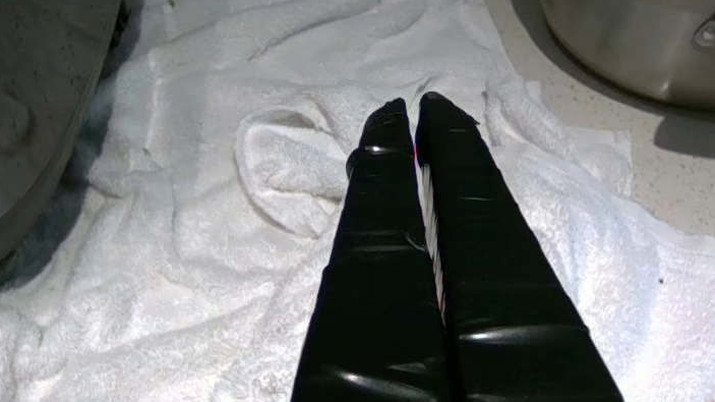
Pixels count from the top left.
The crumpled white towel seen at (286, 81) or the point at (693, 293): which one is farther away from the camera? The crumpled white towel seen at (286, 81).
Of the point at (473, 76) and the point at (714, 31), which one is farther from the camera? The point at (473, 76).
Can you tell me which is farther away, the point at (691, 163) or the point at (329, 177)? The point at (691, 163).
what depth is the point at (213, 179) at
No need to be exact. About 0.39 m.
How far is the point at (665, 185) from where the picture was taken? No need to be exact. About 0.41 m.
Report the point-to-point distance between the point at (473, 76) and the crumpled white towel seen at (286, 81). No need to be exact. About 0.13 m.
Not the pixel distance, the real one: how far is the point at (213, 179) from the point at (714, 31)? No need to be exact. About 0.32 m.
